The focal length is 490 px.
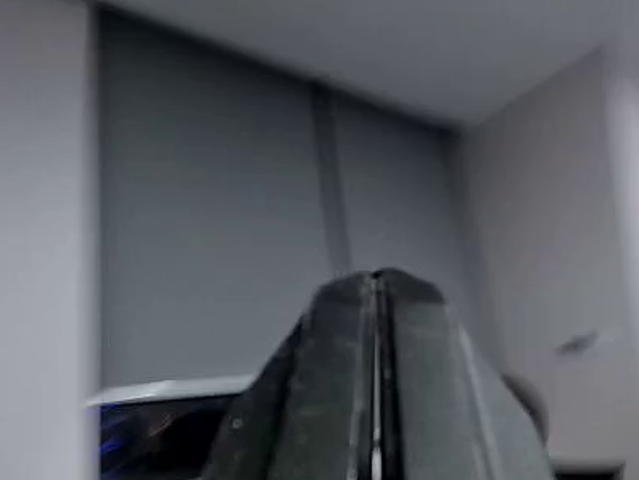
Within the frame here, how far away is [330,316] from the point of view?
0.070 metres

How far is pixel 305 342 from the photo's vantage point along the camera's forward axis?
6.6cm

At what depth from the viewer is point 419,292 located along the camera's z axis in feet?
0.242

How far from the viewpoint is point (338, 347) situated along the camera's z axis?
65mm
